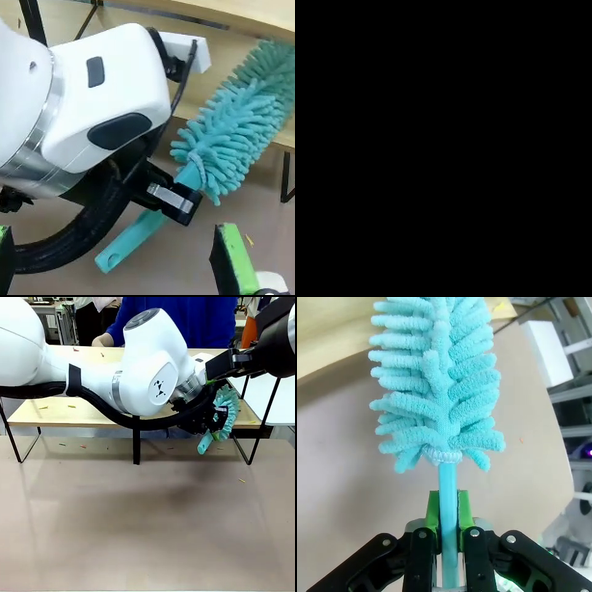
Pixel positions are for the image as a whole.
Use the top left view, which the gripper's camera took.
**Question:** How far away does the surface at (290,81) sit from the point where this was shot in mm?
**Answer:** Approximately 424 millimetres.

**Question:** For this image, determine the depth of the surface at (227,11). (Unit: mm)
**Answer:** Approximately 304 millimetres.

**Question:** As seen in the photo, which lies farther from the camera: the surface at (139,261) or the surface at (144,91)?
**Answer:** The surface at (139,261).

